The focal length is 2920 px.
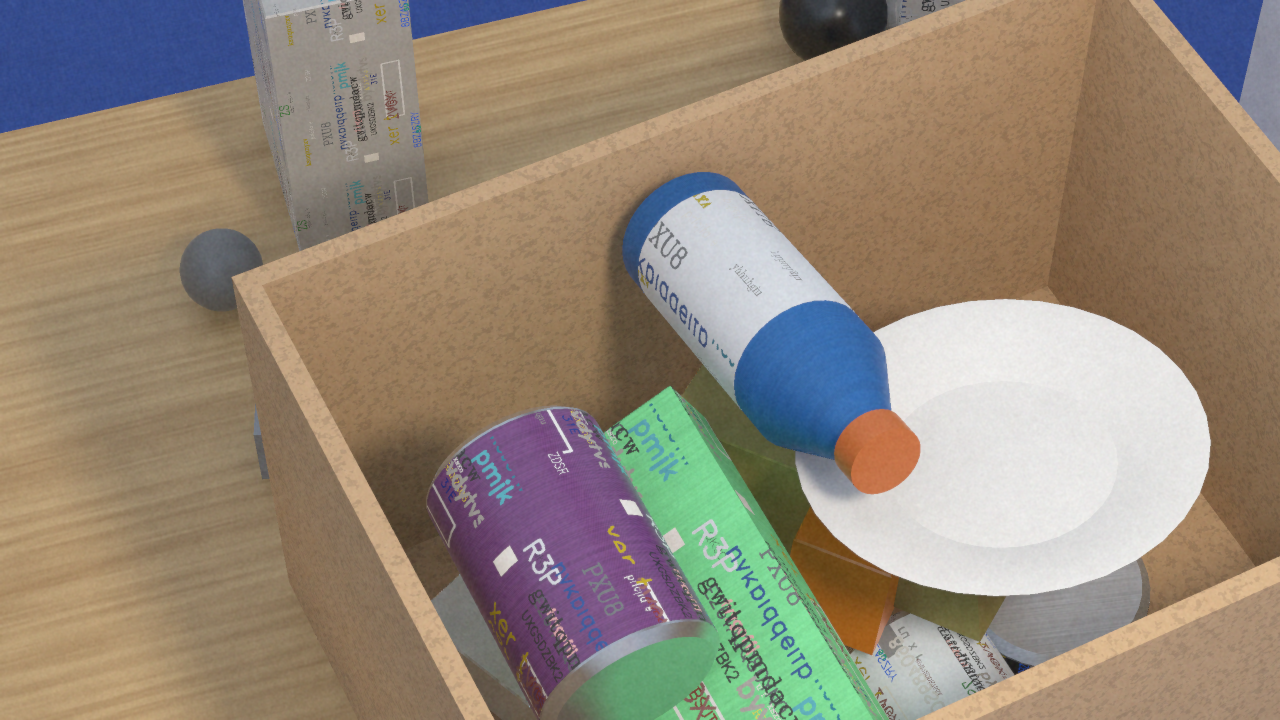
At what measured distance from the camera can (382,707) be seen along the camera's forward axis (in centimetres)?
119.1

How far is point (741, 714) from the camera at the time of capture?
3.609 feet

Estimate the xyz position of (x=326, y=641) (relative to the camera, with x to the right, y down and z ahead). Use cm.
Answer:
(-13.6, 12.3, 127.2)

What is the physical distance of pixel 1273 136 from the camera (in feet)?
5.76

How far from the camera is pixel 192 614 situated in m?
1.30

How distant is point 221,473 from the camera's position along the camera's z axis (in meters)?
1.35

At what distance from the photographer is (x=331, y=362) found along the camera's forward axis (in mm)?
1193

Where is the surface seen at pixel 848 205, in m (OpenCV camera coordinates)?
(0.091, -0.068, 1.281)

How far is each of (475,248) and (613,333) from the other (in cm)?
11.0

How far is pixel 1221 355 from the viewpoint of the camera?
126.6 centimetres

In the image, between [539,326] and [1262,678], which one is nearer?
[1262,678]

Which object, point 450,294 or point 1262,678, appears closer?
point 1262,678

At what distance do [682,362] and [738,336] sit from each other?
18.4 cm

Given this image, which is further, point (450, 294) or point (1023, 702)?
point (450, 294)

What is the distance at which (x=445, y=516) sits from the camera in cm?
110.3

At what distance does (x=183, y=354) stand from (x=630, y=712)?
391 mm

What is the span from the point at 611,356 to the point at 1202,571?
283 mm

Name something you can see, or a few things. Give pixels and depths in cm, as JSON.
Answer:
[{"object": "plate", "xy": [1022, 451], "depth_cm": 115.4}, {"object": "can", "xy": [570, 569], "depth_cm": 106.5}]
